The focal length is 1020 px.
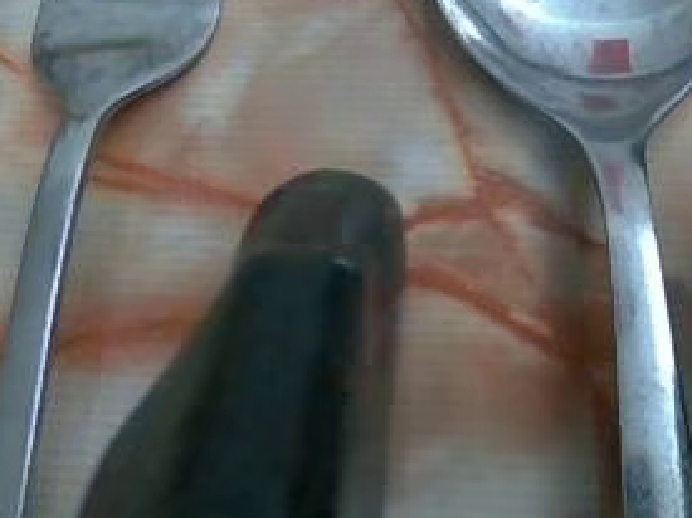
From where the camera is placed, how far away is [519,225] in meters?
0.11

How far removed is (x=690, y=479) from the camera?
0.09 m

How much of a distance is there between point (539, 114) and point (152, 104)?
0.153ft

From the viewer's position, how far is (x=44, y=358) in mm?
105

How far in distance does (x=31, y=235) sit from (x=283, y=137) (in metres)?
0.03

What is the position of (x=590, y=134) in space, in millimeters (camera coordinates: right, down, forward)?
(25, -13, 102)

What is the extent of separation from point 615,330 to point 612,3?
0.124ft

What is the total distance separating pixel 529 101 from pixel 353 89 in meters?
0.02

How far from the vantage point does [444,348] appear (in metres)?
0.12

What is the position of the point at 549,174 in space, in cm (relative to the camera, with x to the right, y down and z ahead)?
(2.3, -1.0, 11.2)

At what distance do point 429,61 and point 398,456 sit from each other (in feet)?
0.14

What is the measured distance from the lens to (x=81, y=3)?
128mm

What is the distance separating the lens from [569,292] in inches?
4.09

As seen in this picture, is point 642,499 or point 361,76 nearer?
point 642,499

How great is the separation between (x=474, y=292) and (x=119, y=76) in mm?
49

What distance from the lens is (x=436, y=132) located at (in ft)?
0.37

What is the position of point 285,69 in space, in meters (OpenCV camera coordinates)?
(-0.007, -0.023, 0.119)

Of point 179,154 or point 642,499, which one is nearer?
point 642,499

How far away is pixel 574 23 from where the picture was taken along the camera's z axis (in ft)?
0.36

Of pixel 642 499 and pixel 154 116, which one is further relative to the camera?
pixel 154 116

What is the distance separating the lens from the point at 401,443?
109mm
